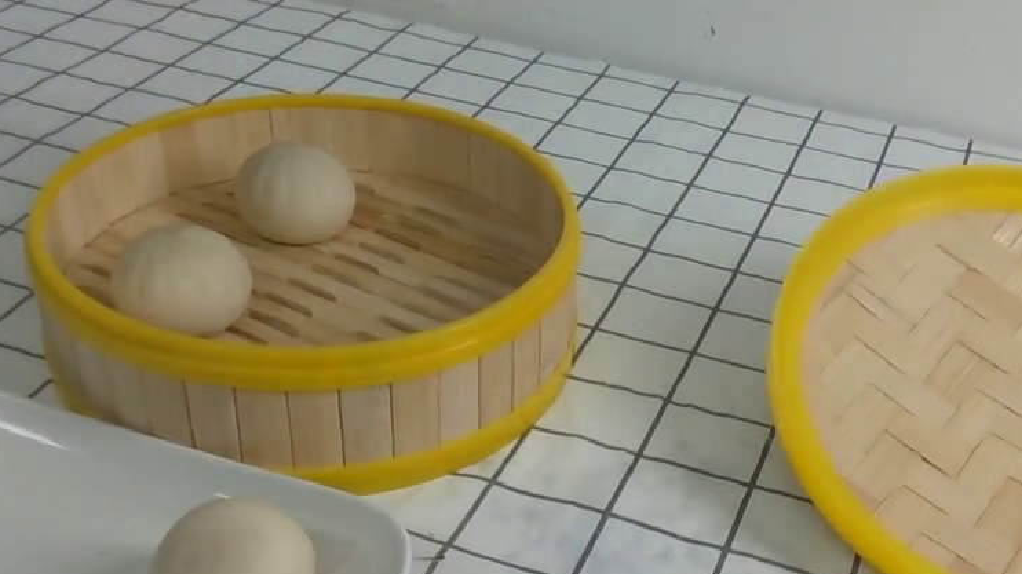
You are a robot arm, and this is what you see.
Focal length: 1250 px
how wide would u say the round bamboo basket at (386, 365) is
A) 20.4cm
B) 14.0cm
A)
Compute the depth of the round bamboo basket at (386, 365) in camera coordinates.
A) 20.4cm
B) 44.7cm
B)
